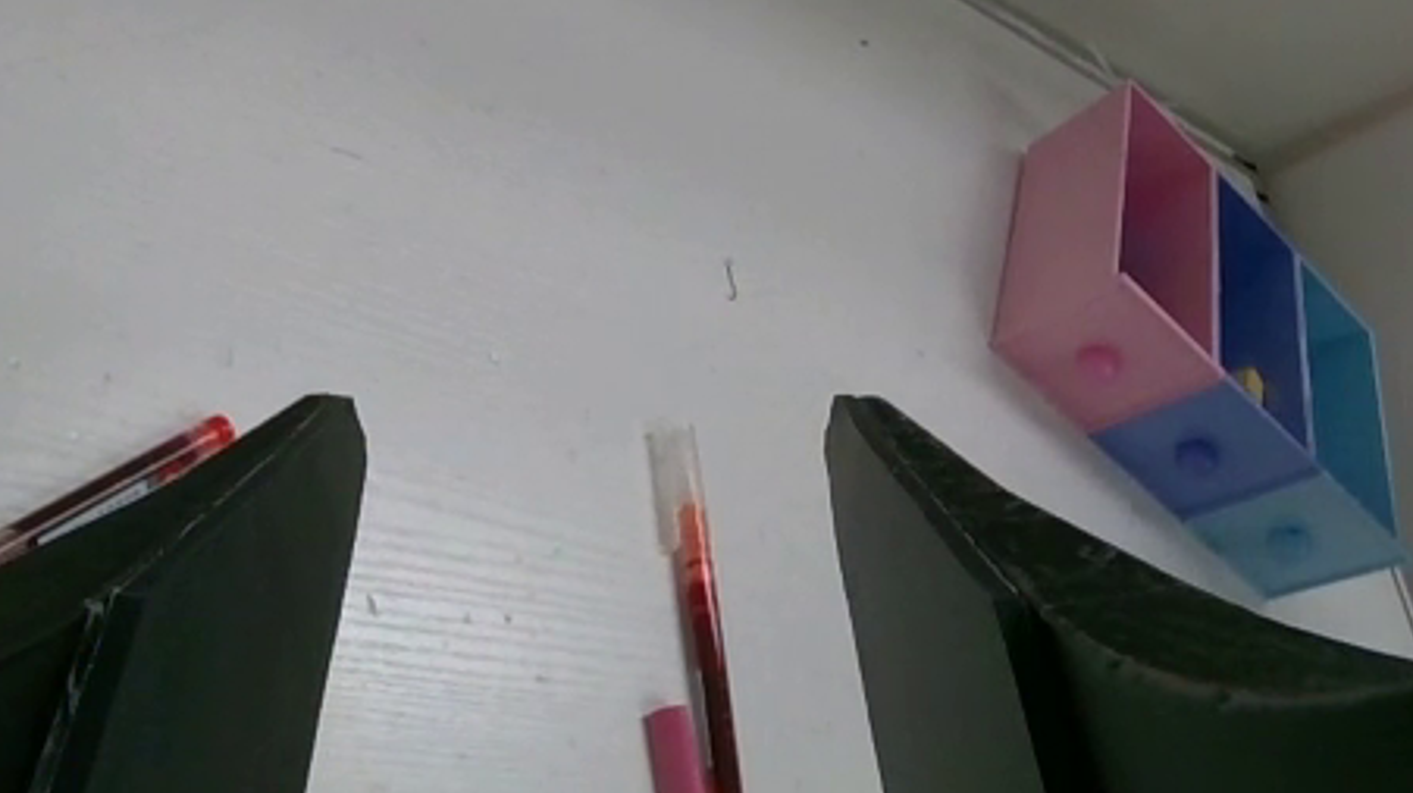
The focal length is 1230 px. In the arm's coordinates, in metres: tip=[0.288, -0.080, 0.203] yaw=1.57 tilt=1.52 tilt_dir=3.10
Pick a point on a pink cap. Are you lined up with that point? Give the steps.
Pink cap: at (668, 728)
Where the gripper would land, going straight down: (115, 754)
Offset right in the image ≈ 0.158 m
Offset up in the image ≈ 0.030 m
Image right, in the arm's axes = (cos(yaw), sin(yaw)) = (cos(1.57), sin(1.57)) = (0.001, 1.000)
Image up, in the arm's axes = (-sin(yaw), cos(yaw)) = (-1.000, 0.001)
Move = offset right · image right + offset up · image up = 0.158 · (0.001, 1.000) + 0.030 · (-1.000, 0.001) = (-0.030, 0.158) m
Goal = tip + move = (0.288, -0.080) + (-0.030, 0.158) = (0.258, 0.078) m
Distance to move = √((-0.030)² + 0.158²) = 0.161 m
Lined up (within 0.02 m)? 0.161 ≥ 0.02, so no
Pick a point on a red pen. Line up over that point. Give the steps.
Red pen: at (675, 452)
Where the gripper would land, going straight down: (115, 754)
Offset right in the image ≈ 0.163 m
Offset up in the image ≈ 0.125 m
Image right, in the arm's axes = (cos(yaw), sin(yaw)) = (cos(1.57), sin(1.57)) = (0.001, 1.000)
Image up, in the arm's axes = (-sin(yaw), cos(yaw)) = (-1.000, 0.001)
Move = offset right · image right + offset up · image up = 0.163 · (0.001, 1.000) + 0.125 · (-1.000, 0.001) = (-0.125, 0.163) m
Goal = tip + move = (0.288, -0.080) + (-0.125, 0.163) = (0.163, 0.083) m
Distance to move = √((-0.125)² + 0.163²) = 0.205 m
Lined up before the move (within 0.02 m)? 0.205 ≥ 0.02, so no
